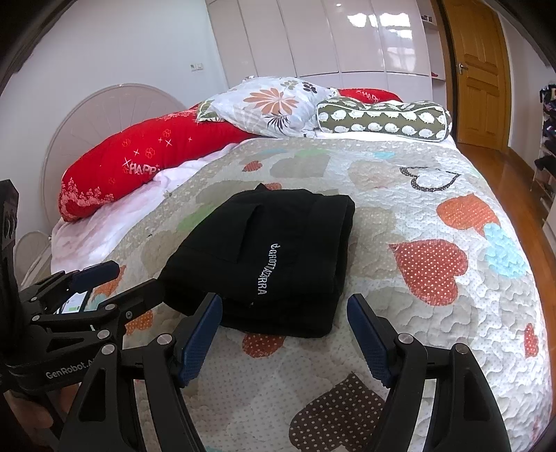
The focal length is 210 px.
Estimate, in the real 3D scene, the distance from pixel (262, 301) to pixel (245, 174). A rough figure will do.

0.35 meters

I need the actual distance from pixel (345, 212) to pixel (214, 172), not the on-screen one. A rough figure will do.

0.40 meters

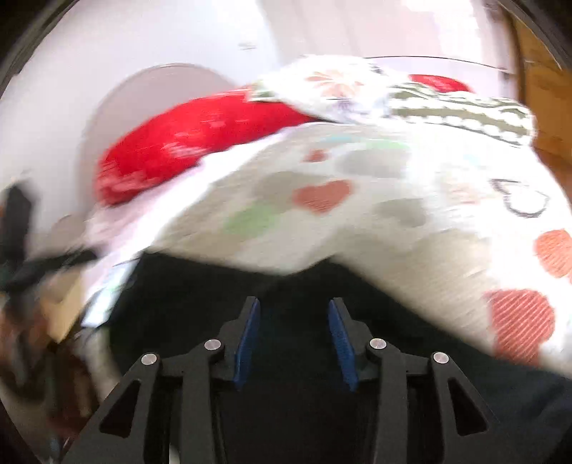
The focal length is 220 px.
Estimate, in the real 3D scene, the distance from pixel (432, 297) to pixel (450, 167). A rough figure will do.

0.24 meters

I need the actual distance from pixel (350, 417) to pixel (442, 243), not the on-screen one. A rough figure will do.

0.18 meters

